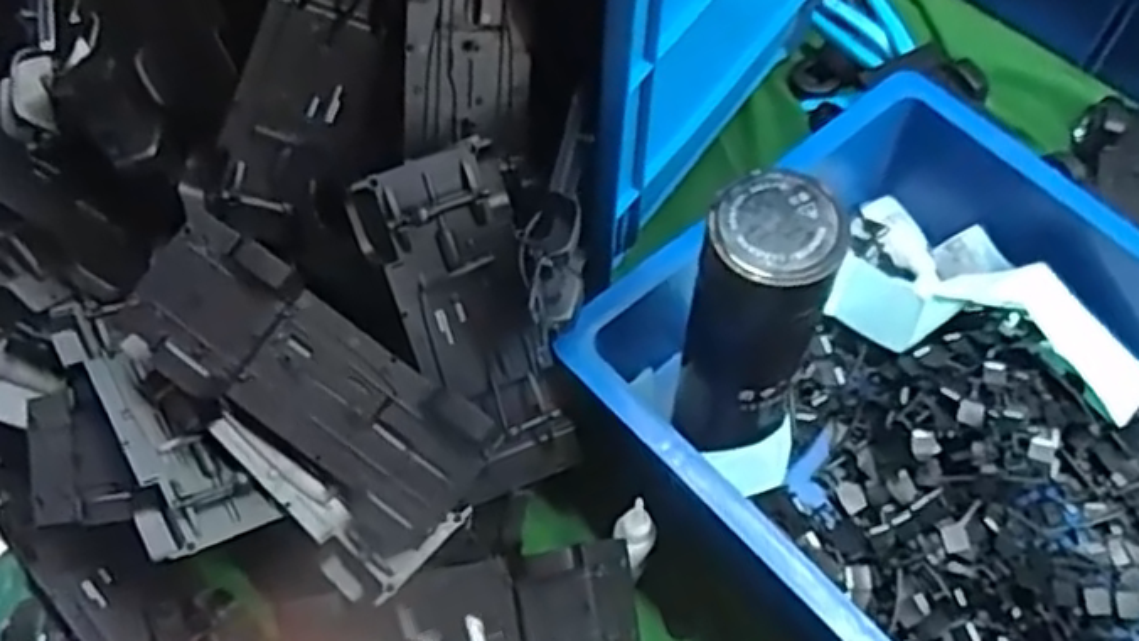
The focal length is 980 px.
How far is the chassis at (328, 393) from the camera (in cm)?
50.5
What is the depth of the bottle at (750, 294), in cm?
51.4
